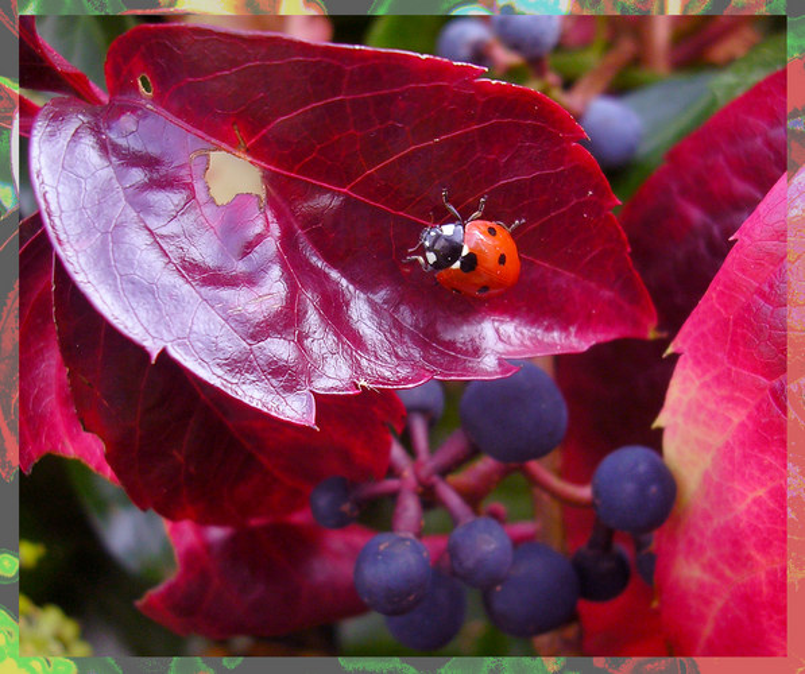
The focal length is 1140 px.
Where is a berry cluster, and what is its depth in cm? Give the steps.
Position in the image: (488, 535)
Edges: (318, 522), (674, 484)
Span in pixels = sqrt((674 - 318)^2 + (522 - 484)^2) = 358 px
True span ≈ 2.7 cm
Distance from the camera = focal length * true span / span in pixels = 1140 * 2.7 / 358 = 8.6 cm
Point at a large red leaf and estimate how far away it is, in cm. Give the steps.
Position in the image: (322, 215)
Edges: (31, 161), (630, 263)
Span in pixels = sqrt((630 - 31)^2 + (263 - 161)^2) = 608 px
True span ≈ 4.0 cm
Distance from the camera = focal length * true span / span in pixels = 1140 * 4.0 / 608 = 7.5 cm
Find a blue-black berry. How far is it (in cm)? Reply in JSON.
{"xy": [515, 415], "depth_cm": 8.4}
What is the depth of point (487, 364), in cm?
7.7
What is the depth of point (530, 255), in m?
0.08
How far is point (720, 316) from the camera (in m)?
0.08
